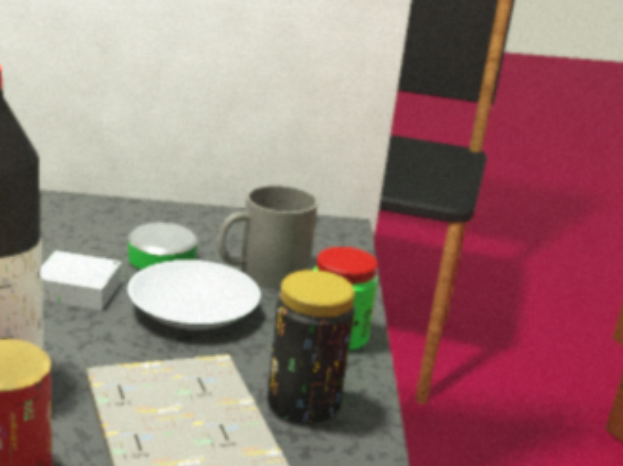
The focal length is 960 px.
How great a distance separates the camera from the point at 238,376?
0.940 metres

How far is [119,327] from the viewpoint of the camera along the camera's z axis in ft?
3.373

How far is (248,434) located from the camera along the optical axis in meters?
0.854

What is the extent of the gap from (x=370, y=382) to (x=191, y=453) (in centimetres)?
23.8

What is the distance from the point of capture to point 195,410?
878mm

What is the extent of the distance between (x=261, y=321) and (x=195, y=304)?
7.9 centimetres

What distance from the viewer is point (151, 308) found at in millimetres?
1060

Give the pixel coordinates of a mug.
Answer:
(272, 234)

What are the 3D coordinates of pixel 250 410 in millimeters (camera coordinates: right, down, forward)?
(-57, 166, 889)

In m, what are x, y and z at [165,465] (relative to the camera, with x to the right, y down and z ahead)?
(-0.124, 0.197, 0.800)

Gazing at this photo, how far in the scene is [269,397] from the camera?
91.4cm

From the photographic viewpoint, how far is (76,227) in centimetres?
125.0

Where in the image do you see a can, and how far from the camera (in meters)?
(4, 416), 0.727 meters

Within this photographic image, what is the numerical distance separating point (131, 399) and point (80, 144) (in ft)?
1.820

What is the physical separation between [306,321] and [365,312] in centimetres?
17.6

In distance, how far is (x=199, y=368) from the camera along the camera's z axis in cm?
94.4

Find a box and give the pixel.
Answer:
(80, 280)
